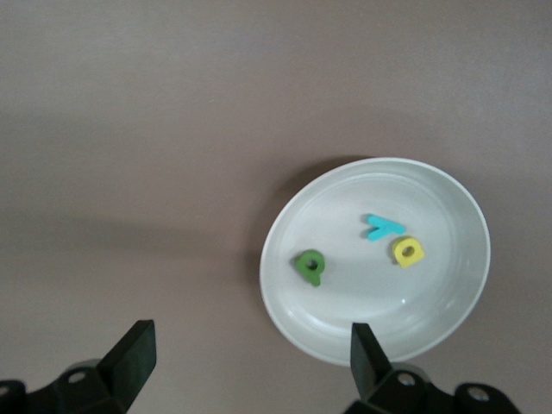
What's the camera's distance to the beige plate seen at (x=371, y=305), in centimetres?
32 cm
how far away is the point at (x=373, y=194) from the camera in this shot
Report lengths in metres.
0.28 m
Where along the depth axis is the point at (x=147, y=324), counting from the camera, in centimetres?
14 cm
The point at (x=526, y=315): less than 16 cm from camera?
no
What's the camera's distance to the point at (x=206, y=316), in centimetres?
32 cm
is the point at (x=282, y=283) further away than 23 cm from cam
yes
